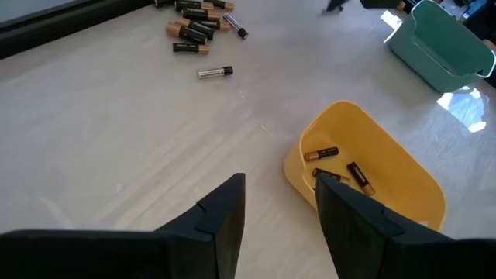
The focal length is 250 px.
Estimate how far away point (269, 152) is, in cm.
28.2
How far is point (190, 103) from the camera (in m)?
0.278
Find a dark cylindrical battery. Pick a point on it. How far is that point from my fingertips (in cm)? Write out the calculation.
Where the fingertips would meet: pixel (273, 185), depth ≈ 11.0 cm
Dark cylindrical battery: pixel (178, 31), depth ≈ 30.3 cm
Forward = object depth − fingertip depth = 30.3 − 11.0 = 19.3 cm
Right of the fingertips ≈ -9.7 cm
Down from the fingertips ≈ -15.3 cm
Straight-line distance = √(forward² + right² + down²) = √(19.3² + (-9.7)² + (-15.3)²) = 26.5 cm
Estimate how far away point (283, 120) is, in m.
0.305
